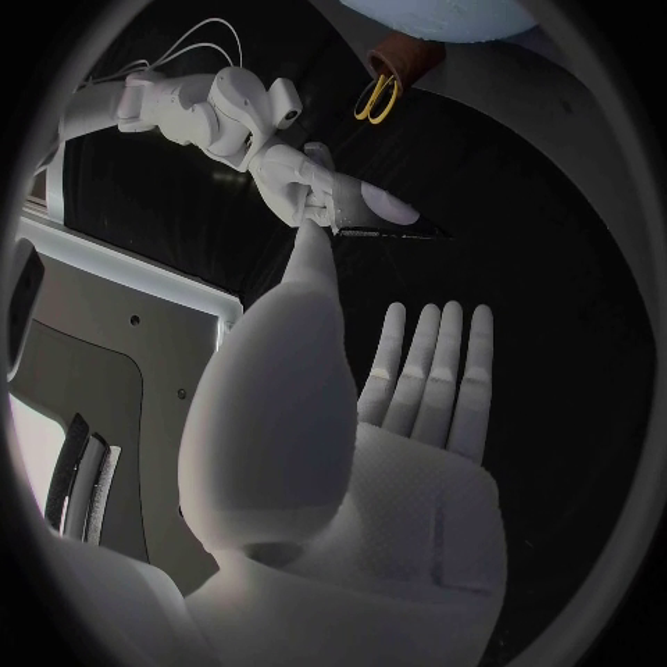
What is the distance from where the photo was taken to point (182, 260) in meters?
1.15

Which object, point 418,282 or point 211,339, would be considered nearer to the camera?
point 418,282

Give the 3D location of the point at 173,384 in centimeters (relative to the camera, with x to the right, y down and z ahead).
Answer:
(-107.2, 26.6, 95.2)

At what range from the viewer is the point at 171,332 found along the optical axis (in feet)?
3.43

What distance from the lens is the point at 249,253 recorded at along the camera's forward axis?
133.5 cm

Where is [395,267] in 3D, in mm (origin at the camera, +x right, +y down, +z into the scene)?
(206, -183, 608)

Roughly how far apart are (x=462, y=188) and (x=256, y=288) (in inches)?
55.02

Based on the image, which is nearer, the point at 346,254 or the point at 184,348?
the point at 346,254

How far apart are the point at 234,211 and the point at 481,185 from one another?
1.35 meters

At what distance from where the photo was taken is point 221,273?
1.37 metres

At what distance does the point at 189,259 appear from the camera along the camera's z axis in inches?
45.89

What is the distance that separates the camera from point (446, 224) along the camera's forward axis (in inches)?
19.73

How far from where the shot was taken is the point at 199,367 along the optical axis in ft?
3.74

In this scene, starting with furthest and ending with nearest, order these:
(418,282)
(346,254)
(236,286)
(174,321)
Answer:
(236,286)
(174,321)
(346,254)
(418,282)

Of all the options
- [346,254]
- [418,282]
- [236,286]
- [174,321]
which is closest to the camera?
[418,282]

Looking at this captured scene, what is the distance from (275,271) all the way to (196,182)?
71.0 cm

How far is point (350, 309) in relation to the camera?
0.72 metres

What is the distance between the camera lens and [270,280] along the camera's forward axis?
4.053ft

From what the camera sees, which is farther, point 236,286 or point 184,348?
point 236,286

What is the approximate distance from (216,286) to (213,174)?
0.81m

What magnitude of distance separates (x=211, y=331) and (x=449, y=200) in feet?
5.29

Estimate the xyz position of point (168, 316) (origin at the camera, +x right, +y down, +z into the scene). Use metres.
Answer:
(-1.222, -0.106, 1.059)

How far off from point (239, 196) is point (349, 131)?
29.51 inches
